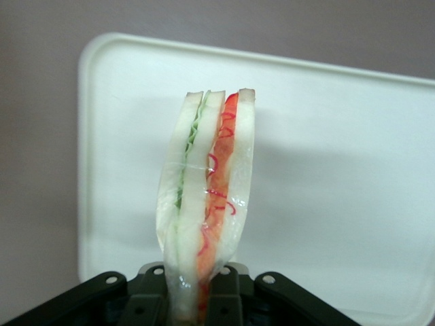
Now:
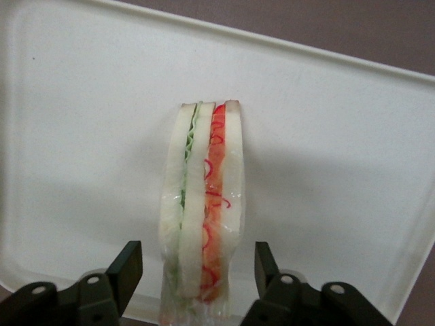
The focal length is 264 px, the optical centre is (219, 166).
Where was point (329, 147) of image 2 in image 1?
[373, 151]
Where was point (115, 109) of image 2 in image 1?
hidden
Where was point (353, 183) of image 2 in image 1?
[394, 180]
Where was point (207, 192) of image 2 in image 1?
moved
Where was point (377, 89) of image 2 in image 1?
[412, 99]
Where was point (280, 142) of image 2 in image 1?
[330, 151]
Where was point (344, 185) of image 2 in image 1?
[387, 182]
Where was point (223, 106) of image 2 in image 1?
moved
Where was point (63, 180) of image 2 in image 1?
[142, 199]
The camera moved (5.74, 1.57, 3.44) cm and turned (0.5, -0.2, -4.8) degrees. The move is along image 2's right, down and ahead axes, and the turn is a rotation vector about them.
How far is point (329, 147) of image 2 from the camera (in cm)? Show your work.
Match in image 1: (373, 151)
Lens distortion: small
With the camera's turn undone = (373, 151) rotated by (-0.5, 0.2, 4.8) degrees = (375, 166)
Parallax in x = 375 − 329 = 46 px
Pixels from centre = 375 − 219 = 156 px
Depth = (focal length × move right − pixels from centre × move ahead) ÷ parallax = (264 × 5.74 − 156 × 3.44) ÷ 46 = (1515.36 − 536.64) ÷ 46 = 978.72 ÷ 46 = 21.3 cm
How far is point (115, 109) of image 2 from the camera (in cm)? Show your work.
Match in image 1: hidden, so can't triangulate
Estimated depth ≈ 21.3 cm
